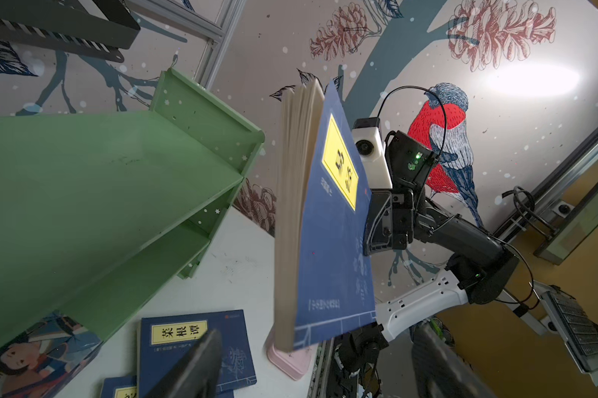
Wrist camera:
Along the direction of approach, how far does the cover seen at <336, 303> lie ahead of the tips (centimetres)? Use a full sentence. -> The remaining forward travel before the fingers are even with the cover seen at <336, 303> is 3.0 cm.
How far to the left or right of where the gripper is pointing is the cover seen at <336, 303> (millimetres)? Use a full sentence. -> Measured sideways from the fingers, the position of the cover seen at <336, 303> is 11 mm to the right.
